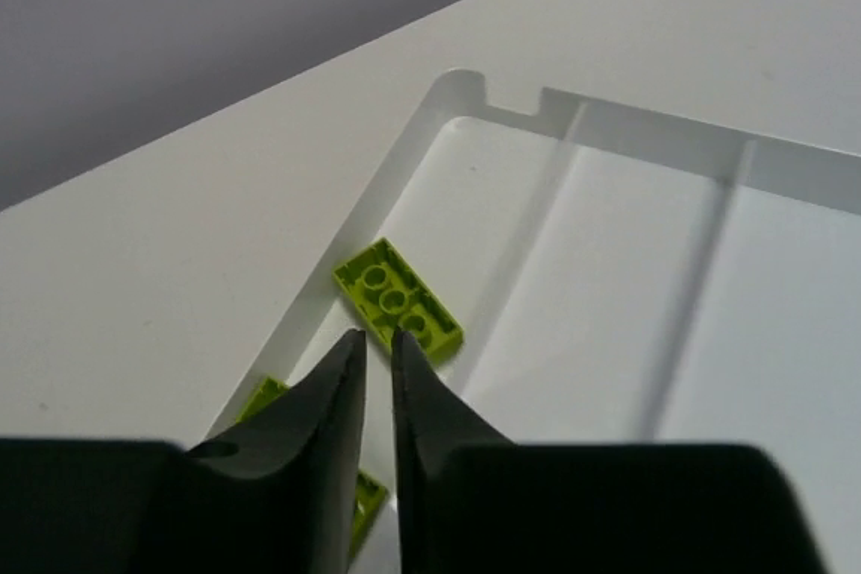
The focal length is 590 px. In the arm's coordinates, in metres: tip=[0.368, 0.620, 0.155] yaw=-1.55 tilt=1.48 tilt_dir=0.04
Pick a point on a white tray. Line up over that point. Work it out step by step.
White tray: at (652, 275)
Where the gripper would land: (432, 475)
Error right in the picture ≈ 0.109 m
Error up in the picture ≈ 0.089 m
Picture right, in the arm's axes = (cos(yaw), sin(yaw)) = (cos(-1.55), sin(-1.55)) = (0.021, -1.000)
Picture up, in the arm's axes = (-sin(yaw), cos(yaw)) = (1.000, 0.021)
Move = error right × picture right + error up × picture up = 0.109 × (0.021, -1.000) + 0.089 × (1.000, 0.021) = (0.091, -0.107) m
New position = tip + move = (0.368, 0.620) + (0.091, -0.107) = (0.459, 0.513) m
Distance to move = √(0.091² + (-0.107)²) = 0.140 m
Lined up already (within 0.02 m)? 0.140 ≥ 0.02, so no
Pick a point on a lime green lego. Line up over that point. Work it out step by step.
Lime green lego: at (391, 297)
Where the gripper would land: (432, 475)
Error right in the picture ≈ -0.015 m
Error up in the picture ≈ 0.076 m
Picture right, in the arm's axes = (cos(yaw), sin(yaw)) = (cos(-1.55), sin(-1.55)) = (0.021, -1.000)
Picture up, in the arm's axes = (-sin(yaw), cos(yaw)) = (1.000, 0.021)
Move = error right × picture right + error up × picture up = -0.015 × (0.021, -1.000) + 0.076 × (1.000, 0.021) = (0.076, 0.017) m
New position = tip + move = (0.368, 0.620) + (0.076, 0.017) = (0.444, 0.637) m
Distance to move = √(0.076² + 0.017²) = 0.078 m
Lined up already (within 0.02 m)? 0.078 ≥ 0.02, so no
